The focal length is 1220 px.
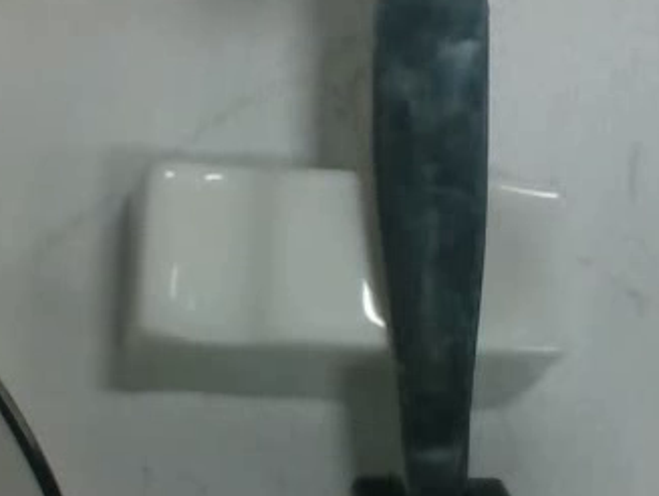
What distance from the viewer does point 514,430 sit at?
0.22 m

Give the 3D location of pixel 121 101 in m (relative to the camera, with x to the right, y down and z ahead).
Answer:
(-0.039, -0.027, 0.227)

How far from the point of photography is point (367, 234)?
0.21 m

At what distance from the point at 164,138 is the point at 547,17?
0.255ft

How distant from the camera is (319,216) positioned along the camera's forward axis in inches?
8.30

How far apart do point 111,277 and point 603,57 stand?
4.07 inches

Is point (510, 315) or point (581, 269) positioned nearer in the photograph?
point (510, 315)

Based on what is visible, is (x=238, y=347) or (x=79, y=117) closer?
(x=238, y=347)

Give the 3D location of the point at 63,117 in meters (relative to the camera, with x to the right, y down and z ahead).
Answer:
(-0.049, -0.024, 0.225)

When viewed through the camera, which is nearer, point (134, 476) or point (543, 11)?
point (134, 476)

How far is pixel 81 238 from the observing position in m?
0.22

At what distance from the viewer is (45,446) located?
8.25 inches

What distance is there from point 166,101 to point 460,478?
9.4 centimetres

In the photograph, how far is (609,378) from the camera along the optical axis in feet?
0.75

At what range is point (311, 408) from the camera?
21.8cm

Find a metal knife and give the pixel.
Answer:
(434, 188)

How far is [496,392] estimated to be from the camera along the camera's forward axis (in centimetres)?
22.3
